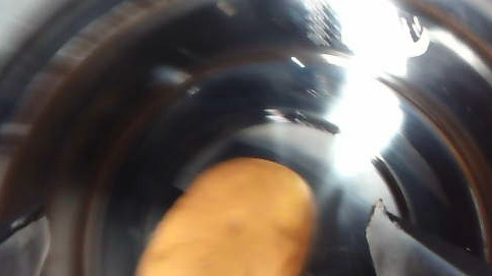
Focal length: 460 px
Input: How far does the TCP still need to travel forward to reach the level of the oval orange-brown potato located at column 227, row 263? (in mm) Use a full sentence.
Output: Ignoring sideways offset, the oval orange-brown potato located at column 227, row 263 is ahead of the fingertips along the approach axis by 22 millimetres.
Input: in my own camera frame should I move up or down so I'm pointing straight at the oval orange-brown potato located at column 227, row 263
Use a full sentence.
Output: In the wrist camera image, pointing straight at the oval orange-brown potato located at column 227, row 263 requires the gripper to move down.
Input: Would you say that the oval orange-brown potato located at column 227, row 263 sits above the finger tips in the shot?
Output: No.
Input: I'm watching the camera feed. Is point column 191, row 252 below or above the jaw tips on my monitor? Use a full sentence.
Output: In the picture, point column 191, row 252 is below the jaw tips.
